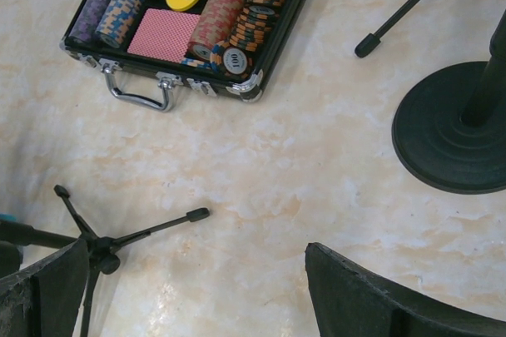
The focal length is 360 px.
[request] From the jaws, how far left or right is the small black tripod stand located at column 103, row 246 (millimeters)? No need to be exact.
[reply] left 100
[request] Should the end effector go left or right so it's aligned with the round-based stand located at column 471, row 160?
[reply] right
[request] Estimate the distance from the camera to the round-based stand located at column 471, row 160. (Unit: millimeters) No need to be exact. Number only.
[reply] 271
[request] What forward distance along the tool axis separates the fingertips from the small black tripod stand located at column 103, row 246 (millimeters)? No need to be exact. Number only.
[reply] 120
